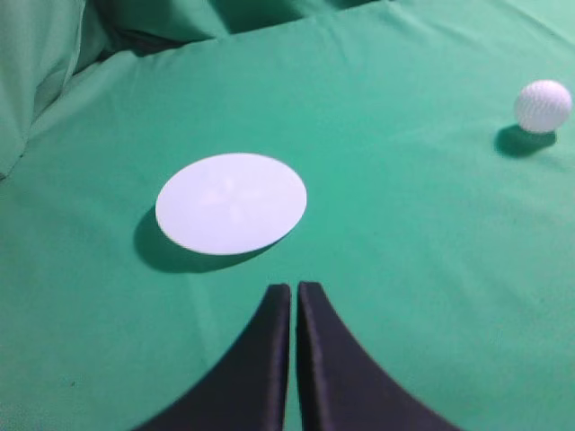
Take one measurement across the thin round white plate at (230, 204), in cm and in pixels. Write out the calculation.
Real size ≈ 11.7 cm
Opposite edges: (156, 204), (305, 204)
Size in pixels = 305 − 156 = 149 px
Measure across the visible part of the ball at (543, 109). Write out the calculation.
Real size ≈ 4.0 cm
Opposite edges: (543, 80), (543, 133)
Size in pixels = 133 − 80 = 53 px
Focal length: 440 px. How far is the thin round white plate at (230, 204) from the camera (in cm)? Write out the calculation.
Depth = focal length × real size ÷ size in pixels = 440 × 11.7 ÷ 149 = 34.6 cm
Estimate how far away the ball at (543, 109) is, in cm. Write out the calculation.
Depth = focal length × real size ÷ size in pixels = 440 × 4.0 ÷ 53 = 33.2 cm
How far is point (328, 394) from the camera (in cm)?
7.0
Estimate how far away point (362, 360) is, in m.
0.08
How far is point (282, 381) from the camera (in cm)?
7.5
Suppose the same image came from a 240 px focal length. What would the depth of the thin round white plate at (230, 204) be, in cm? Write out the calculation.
Depth = focal length × real size ÷ size in pixels = 240 × 11.7 ÷ 149 = 18.8 cm
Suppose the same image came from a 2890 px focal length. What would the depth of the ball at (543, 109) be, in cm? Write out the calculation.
Depth = focal length × real size ÷ size in pixels = 2890 × 4.0 ÷ 53 = 218.1 cm
